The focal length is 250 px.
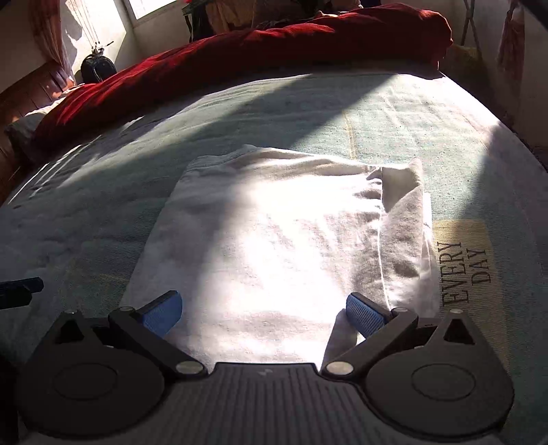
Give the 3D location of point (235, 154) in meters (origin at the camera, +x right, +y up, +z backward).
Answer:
(-0.033, 0.087, -0.266)

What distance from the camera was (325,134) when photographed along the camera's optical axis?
29.6cm

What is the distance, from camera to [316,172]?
0.731 feet

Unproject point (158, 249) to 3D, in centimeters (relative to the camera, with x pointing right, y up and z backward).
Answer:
(-9.4, -1.2, -20.9)

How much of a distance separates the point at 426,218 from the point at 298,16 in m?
0.96

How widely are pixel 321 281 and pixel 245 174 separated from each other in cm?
13.7

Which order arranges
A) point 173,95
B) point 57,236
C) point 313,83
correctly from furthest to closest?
point 173,95, point 313,83, point 57,236

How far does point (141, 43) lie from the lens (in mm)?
1833

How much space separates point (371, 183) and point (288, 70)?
491 millimetres

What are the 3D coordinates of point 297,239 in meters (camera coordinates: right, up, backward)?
(0.023, -0.003, -0.188)

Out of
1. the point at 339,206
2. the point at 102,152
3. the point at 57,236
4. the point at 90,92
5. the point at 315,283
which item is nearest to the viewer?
the point at 315,283

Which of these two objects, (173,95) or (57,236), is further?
(173,95)

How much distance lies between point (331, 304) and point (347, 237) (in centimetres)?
5.2

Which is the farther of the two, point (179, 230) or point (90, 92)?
point (90, 92)

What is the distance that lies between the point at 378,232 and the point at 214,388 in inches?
5.84

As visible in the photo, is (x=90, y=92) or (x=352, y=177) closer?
(x=352, y=177)

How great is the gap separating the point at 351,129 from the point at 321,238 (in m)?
0.19

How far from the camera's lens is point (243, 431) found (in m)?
0.04

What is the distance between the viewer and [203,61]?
57.1 centimetres

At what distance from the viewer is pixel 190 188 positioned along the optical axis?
0.829ft

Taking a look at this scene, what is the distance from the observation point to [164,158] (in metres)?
0.35

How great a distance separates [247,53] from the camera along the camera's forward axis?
21.21 inches

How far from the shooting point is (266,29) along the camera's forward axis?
57.3 centimetres
